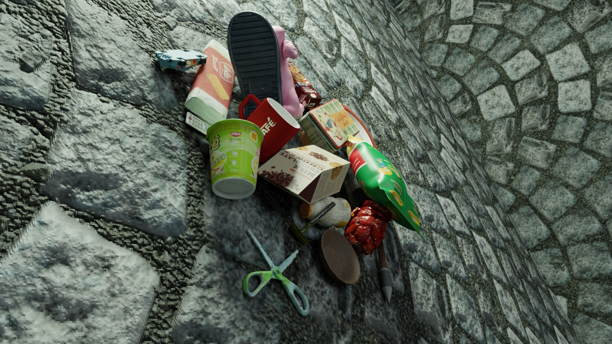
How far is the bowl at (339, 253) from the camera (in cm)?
86.3
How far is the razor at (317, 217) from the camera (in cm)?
84.2
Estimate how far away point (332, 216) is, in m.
0.87
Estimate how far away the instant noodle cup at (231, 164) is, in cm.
73.3
